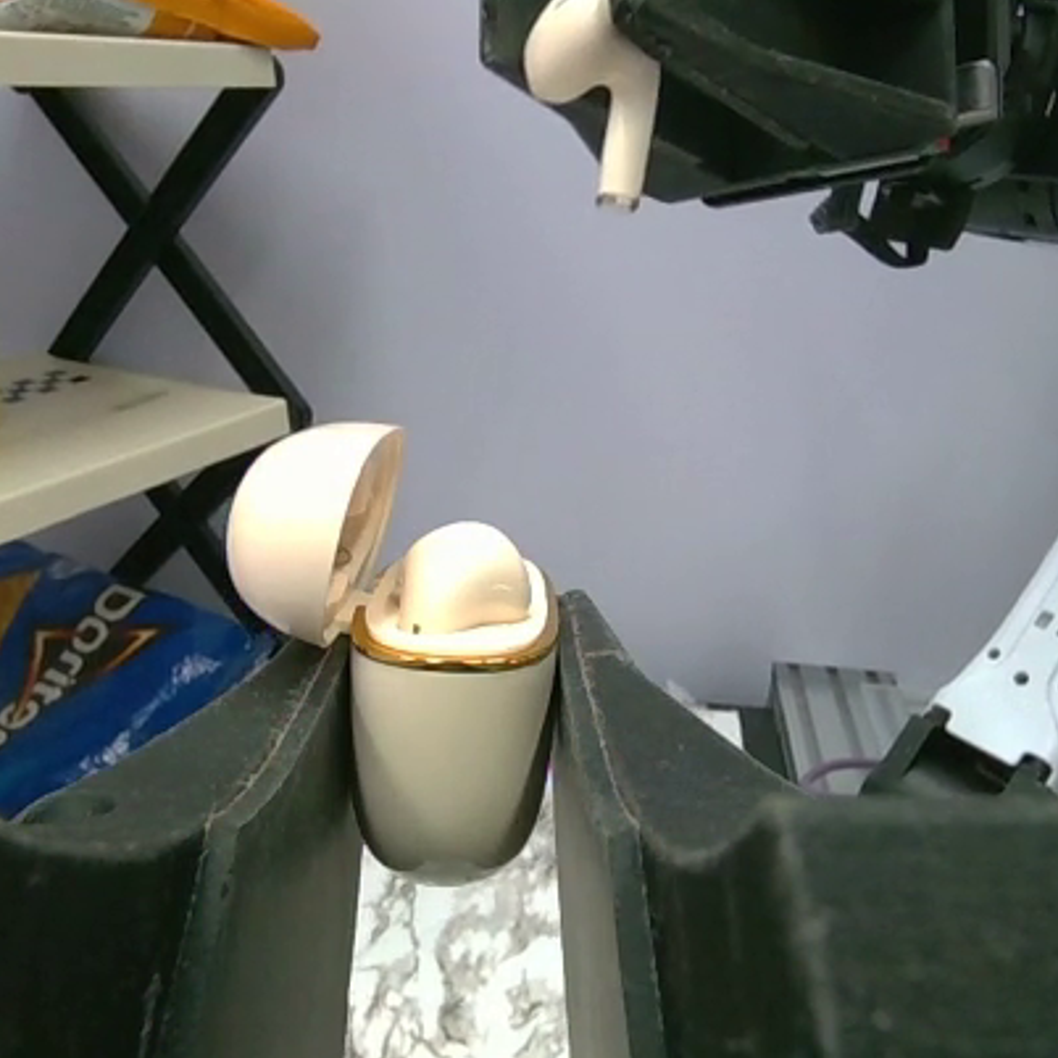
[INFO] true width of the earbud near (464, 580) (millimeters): 14
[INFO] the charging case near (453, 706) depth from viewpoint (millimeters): 103
